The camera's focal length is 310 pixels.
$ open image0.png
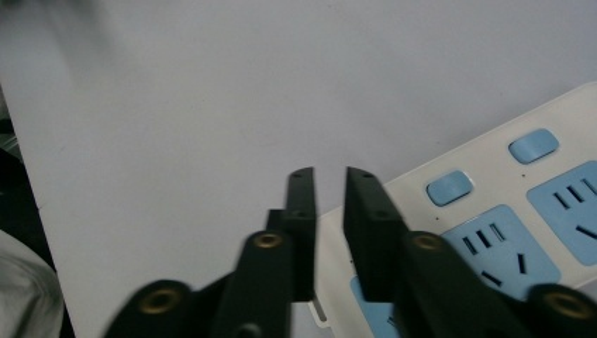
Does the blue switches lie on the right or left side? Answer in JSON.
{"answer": "right"}

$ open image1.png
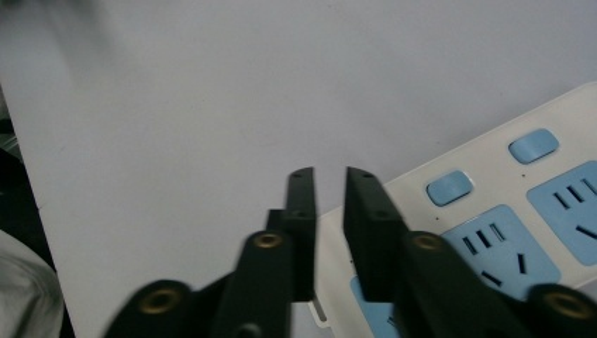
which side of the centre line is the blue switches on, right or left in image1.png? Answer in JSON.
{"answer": "right"}

